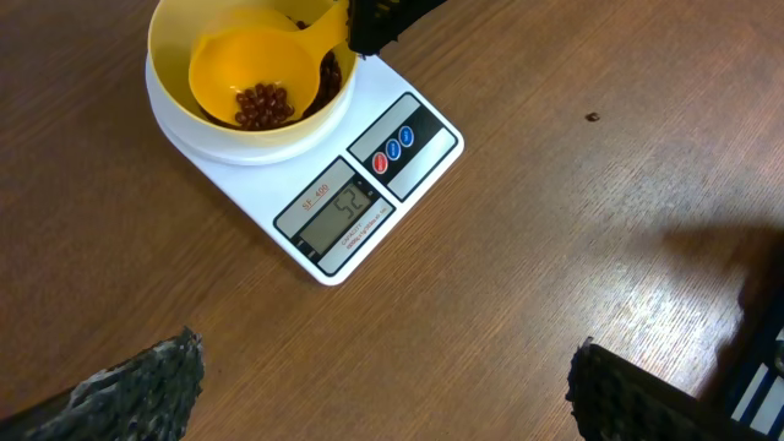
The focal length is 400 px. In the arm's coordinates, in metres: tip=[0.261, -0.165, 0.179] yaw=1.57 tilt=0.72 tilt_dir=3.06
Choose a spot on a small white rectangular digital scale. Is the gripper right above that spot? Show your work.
Small white rectangular digital scale: at (366, 201)
Going straight down, the gripper lands at: (371, 338)
Offset right in the image ≈ -0.005 m
Offset up in the image ≈ 0.094 m
Image right, in the arm's axes = (cos(yaw), sin(yaw)) = (cos(1.57), sin(1.57)) = (0.001, 1.000)
Image up, in the arm's axes = (-sin(yaw), cos(yaw)) = (-1.000, 0.001)
Move = offset right * image right + offset up * image up = -0.005 * (0.001, 1.000) + 0.094 * (-1.000, 0.001) = (-0.094, -0.005) m
Target = tip + move = (0.261, -0.165) + (-0.094, -0.005) = (0.167, -0.170) m
Length of the move = sqrt((-0.094)^2 + (-0.005)^2) = 0.094 m
Lined up (within 0.02 m)? 0.094 >= 0.02, so no
